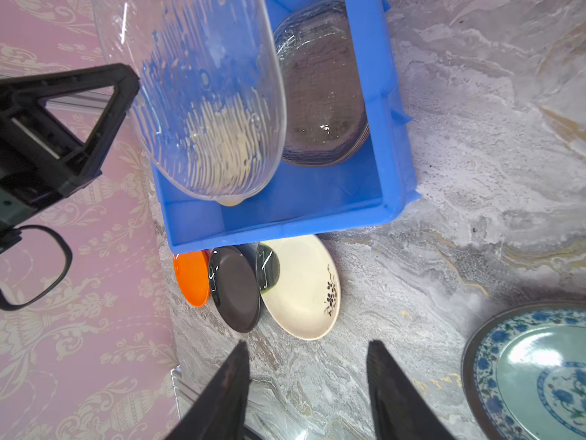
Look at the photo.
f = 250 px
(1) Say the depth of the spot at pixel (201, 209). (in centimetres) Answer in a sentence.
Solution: I'd say 43.0 centimeters.
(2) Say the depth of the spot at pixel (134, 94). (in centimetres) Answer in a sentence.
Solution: I'd say 18.7 centimeters.
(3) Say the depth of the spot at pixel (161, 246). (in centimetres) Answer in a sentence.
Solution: I'd say 68.1 centimeters.
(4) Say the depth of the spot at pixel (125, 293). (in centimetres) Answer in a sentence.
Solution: I'd say 69.7 centimeters.
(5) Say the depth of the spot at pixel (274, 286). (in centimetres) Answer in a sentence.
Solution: I'd say 38.6 centimeters.
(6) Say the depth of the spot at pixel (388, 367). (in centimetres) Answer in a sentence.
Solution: I'd say 7.9 centimeters.
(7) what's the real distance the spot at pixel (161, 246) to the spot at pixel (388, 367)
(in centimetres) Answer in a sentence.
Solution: They're about 71.3 centimeters apart.
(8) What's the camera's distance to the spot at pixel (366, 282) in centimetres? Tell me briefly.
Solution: Estimated at 28.5 centimeters.
